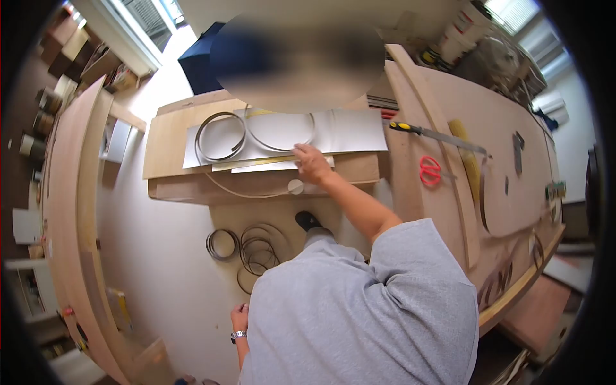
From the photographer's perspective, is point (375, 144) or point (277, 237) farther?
point (277, 237)

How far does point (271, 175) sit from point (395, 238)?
481mm

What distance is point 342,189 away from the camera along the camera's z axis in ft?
1.526

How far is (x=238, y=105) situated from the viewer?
2.278 feet

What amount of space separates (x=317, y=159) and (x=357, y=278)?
1.077 ft

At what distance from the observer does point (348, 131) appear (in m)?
0.697

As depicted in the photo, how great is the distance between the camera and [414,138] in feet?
1.826

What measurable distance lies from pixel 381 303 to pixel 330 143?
571mm

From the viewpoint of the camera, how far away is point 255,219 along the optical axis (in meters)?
1.313

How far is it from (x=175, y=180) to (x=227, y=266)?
851mm

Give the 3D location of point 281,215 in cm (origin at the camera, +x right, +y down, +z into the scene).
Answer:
(-12.8, 14.1, 131.8)

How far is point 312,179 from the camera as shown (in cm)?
52.1

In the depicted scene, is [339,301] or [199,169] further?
[199,169]

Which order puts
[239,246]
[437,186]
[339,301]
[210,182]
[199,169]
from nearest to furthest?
[339,301] → [437,186] → [199,169] → [210,182] → [239,246]

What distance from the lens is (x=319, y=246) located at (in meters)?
0.562

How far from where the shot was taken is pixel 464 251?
516mm

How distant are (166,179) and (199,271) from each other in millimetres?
968

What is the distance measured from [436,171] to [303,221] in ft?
2.988

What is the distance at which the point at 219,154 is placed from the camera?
25.32 inches

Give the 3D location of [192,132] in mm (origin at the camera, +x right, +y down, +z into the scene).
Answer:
(-395, -227, 622)

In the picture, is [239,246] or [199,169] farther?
[239,246]

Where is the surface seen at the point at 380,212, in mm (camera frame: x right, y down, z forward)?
(158, 36, 374)

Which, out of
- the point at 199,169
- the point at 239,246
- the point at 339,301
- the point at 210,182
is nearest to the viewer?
the point at 339,301
